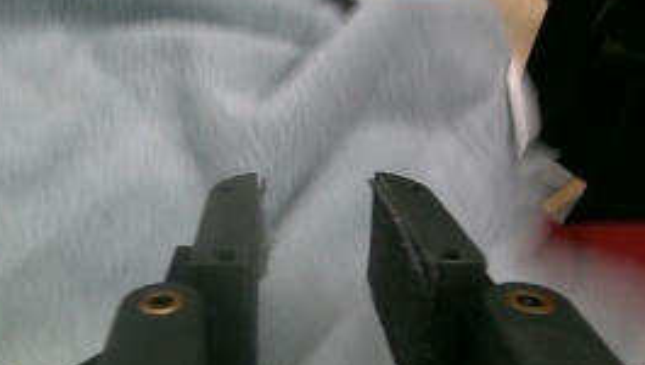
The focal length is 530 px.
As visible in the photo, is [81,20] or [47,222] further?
[81,20]

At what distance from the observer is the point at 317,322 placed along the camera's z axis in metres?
0.178

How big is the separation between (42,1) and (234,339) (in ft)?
0.708

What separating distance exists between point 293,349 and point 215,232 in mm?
100

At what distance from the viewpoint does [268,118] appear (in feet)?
0.755

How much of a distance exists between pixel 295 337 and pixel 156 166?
0.082 m

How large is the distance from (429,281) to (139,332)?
41 millimetres

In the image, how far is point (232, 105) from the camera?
0.748 ft

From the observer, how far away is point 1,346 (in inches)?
5.23

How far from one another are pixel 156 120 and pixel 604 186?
46.0 cm

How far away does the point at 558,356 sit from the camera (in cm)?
6.2

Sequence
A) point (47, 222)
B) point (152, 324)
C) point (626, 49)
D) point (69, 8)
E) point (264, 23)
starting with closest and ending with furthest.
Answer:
point (152, 324)
point (47, 222)
point (69, 8)
point (264, 23)
point (626, 49)

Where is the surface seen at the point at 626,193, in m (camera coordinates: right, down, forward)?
(0.279, 0.010, 0.521)

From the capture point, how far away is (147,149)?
0.198m

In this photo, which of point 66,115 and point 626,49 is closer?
point 66,115

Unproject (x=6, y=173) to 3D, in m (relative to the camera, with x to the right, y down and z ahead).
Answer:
(-0.105, -0.003, 0.164)

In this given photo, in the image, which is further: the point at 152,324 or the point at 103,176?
the point at 103,176

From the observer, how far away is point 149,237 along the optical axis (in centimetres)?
17.7

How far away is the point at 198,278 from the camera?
0.073 meters

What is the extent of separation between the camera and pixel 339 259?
19.8 centimetres

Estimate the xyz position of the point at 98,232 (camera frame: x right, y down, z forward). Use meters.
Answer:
(-0.075, 0.017, 0.169)

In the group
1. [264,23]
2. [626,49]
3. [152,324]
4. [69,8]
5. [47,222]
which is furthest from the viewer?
[626,49]
